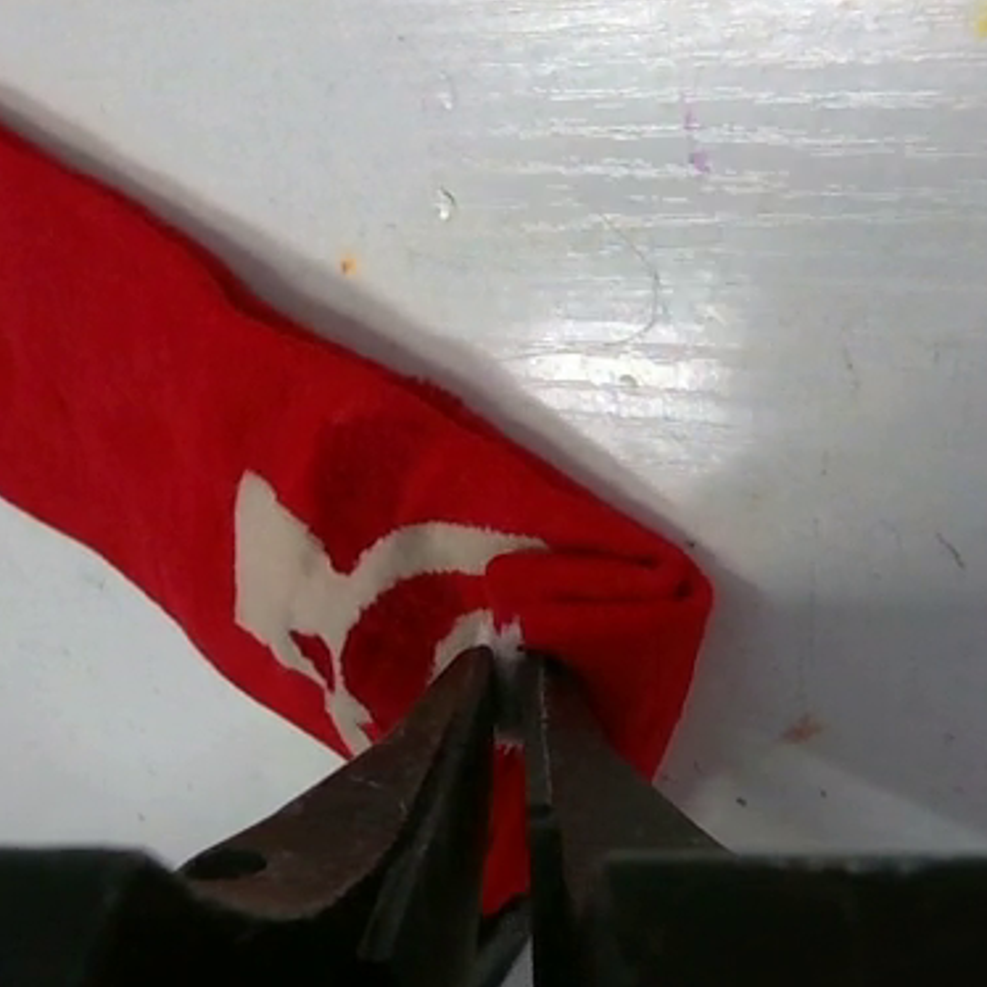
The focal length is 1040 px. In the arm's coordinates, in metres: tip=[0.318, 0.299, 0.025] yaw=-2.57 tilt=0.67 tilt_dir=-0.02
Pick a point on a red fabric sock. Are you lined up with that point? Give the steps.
Red fabric sock: pixel (310, 508)
Going straight down, the gripper lands at: (565, 628)
Error right in the image ≈ -0.038 m
Error up in the image ≈ 0.017 m
Image right, in the arm's axes = (cos(yaw), sin(yaw)) = (cos(-2.57), sin(-2.57)) = (-0.841, -0.541)
Image up, in the arm's axes = (-sin(yaw), cos(yaw)) = (0.541, -0.841)
Move = error right × image right + error up × image up = -0.038 × (-0.841, -0.541) + 0.017 × (0.541, -0.841) = (0.041, 0.006) m
Goal = tip + move = (0.318, 0.299) + (0.041, 0.006) = (0.359, 0.305) m
Length of the move = √(0.041² + 0.006²) = 0.041 m
Lined up (within 0.02 m)? 0.041 ≥ 0.02, so no
